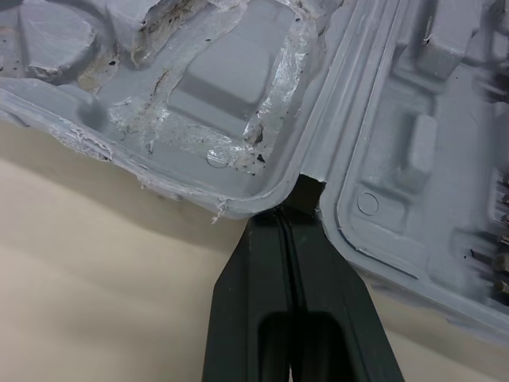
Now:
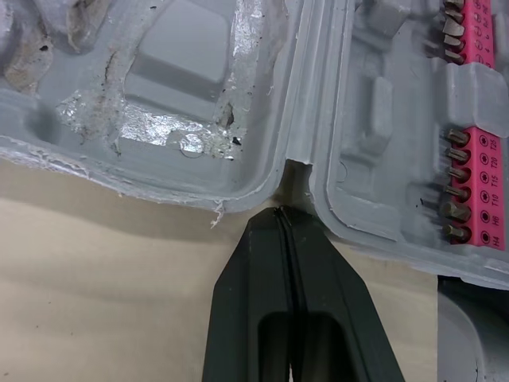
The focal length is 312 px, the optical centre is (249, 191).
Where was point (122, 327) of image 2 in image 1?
out of view
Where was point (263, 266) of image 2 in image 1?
on the gripper
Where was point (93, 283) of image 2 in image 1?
out of view
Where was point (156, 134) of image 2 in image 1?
moved
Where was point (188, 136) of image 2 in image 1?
moved
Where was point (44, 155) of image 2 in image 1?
moved
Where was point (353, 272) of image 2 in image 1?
on the gripper
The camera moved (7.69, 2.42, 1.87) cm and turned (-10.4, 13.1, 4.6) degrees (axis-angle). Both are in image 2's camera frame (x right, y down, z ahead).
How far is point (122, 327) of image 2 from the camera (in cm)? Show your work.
Match in image 1: out of view, so can't triangulate
Depth by eye ~ 9.1 cm
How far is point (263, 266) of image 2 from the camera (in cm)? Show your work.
Match in image 1: it moves with the camera, so can't triangulate
Depth by eye ~ 6.5 cm
